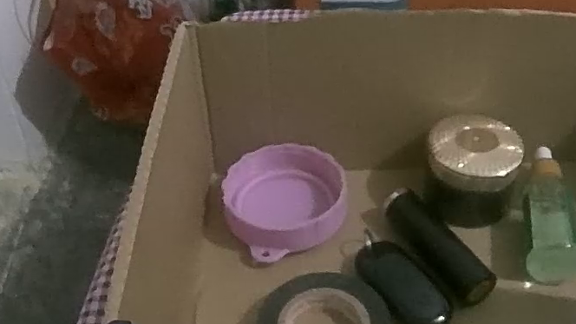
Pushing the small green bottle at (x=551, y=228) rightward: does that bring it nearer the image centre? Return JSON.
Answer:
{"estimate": "no"}
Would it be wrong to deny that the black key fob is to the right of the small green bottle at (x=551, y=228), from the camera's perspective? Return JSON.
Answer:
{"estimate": "no"}
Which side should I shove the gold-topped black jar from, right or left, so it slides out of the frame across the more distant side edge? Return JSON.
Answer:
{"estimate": "right"}
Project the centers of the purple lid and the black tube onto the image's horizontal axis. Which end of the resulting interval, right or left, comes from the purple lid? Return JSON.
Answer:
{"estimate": "left"}
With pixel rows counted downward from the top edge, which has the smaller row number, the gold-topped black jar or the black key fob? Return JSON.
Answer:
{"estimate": "the gold-topped black jar"}
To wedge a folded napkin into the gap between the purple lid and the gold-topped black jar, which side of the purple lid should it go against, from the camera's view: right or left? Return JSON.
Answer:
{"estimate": "right"}
